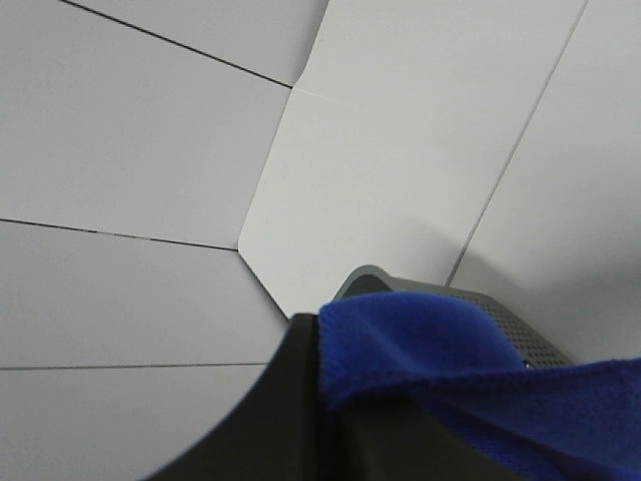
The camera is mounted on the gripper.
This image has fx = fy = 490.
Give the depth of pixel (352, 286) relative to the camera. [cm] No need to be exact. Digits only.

54

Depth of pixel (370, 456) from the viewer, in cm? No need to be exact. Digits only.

6

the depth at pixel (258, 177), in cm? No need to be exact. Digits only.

112

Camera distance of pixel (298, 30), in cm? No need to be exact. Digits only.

103

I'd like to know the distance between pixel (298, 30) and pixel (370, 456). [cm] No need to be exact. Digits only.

106

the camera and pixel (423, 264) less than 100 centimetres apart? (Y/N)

Y

